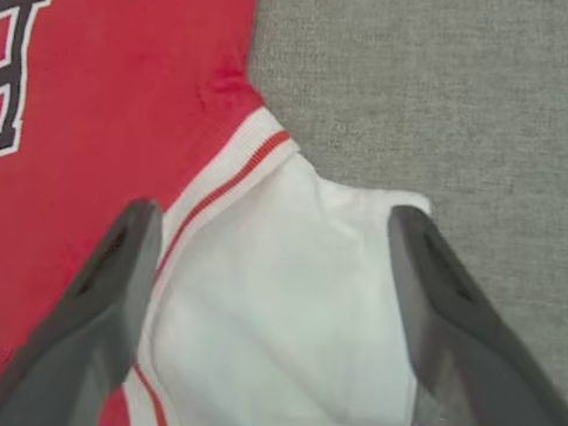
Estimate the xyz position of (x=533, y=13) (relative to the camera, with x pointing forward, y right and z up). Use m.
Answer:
(0.177, 0.077, 0.061)

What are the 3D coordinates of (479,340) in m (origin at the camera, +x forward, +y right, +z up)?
(0.078, 0.025, -0.016)

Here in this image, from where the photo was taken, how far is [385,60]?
0.594 feet

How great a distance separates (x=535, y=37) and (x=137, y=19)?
5.08 inches

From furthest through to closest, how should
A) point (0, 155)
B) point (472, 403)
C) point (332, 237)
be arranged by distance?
point (0, 155) > point (332, 237) > point (472, 403)

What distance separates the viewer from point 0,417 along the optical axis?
2.54 inches

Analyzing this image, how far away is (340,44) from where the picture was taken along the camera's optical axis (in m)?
0.18

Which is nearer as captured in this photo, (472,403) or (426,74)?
(472,403)

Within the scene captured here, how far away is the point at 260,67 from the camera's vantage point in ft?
0.61

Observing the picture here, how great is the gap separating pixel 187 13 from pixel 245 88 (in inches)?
1.41

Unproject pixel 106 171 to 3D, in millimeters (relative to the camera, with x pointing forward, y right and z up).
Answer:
(189, -59, 14)

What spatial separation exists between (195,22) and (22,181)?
8.1cm

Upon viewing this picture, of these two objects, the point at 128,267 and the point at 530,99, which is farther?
the point at 530,99

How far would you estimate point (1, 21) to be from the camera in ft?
0.66

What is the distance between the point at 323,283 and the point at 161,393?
0.06 meters

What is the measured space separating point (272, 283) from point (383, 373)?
3.9cm

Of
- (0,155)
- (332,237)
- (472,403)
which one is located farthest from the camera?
(0,155)

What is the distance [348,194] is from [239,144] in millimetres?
36

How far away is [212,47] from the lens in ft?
0.61

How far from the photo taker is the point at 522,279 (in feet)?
0.56

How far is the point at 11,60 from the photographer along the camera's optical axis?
0.654 ft

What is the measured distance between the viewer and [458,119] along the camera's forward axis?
176 millimetres

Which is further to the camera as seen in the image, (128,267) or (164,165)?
(164,165)
